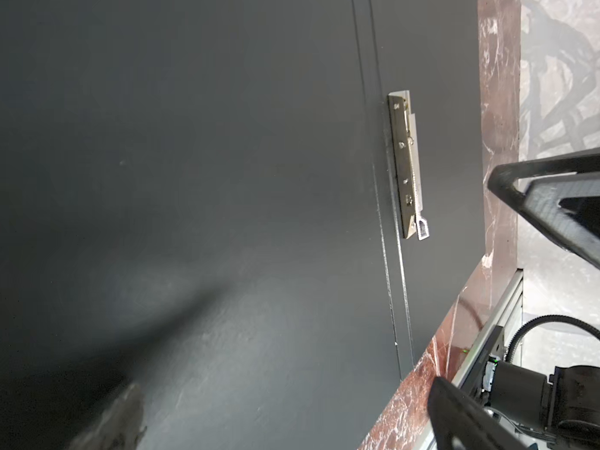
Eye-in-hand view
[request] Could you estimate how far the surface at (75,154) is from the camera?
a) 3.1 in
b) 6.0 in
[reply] a
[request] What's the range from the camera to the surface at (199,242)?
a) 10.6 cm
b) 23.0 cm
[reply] a
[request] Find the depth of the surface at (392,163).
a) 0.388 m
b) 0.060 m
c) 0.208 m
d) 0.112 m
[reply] c
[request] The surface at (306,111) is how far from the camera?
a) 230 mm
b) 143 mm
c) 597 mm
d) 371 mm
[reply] b
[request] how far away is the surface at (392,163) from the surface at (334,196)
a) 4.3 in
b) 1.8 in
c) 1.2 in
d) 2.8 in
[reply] d
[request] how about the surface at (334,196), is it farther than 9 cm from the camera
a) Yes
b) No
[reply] a
